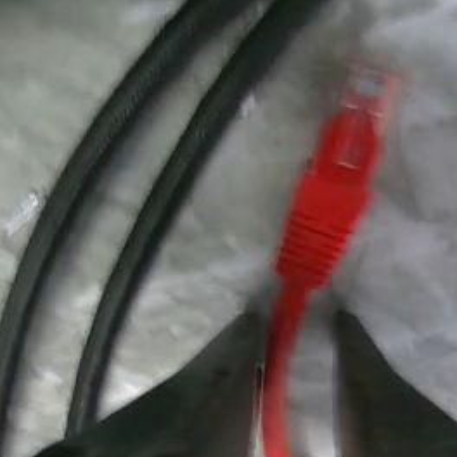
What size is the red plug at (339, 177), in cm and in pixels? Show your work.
Physical size ~ 4.5 cm
Endpoints: (296, 283), (385, 69)
Size in pixels = sqrt((385 - 296)**2 + (283 - 69)**2) = 232 px
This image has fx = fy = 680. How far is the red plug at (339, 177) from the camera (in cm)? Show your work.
Depth = focal length * physical size / size in pixels = 680 * 4.5 / 232 = 13.2 cm
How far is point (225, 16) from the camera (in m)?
0.106
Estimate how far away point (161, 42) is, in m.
0.104
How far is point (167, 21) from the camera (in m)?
0.105
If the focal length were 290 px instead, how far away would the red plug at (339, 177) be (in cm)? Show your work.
Depth = focal length * physical size / size in pixels = 290 * 4.5 / 232 = 5.6 cm
